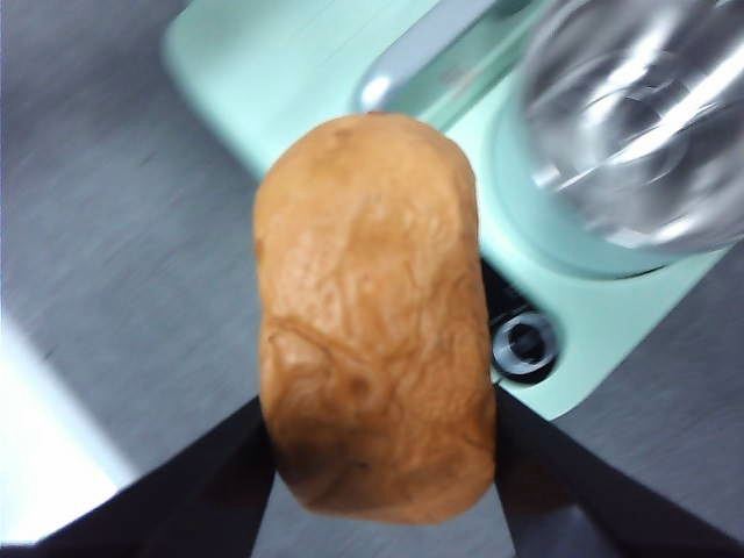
Q: What's the distance between the gripper's fingertips and the orange-brown potato in cm? Round it.
A: 4 centimeters
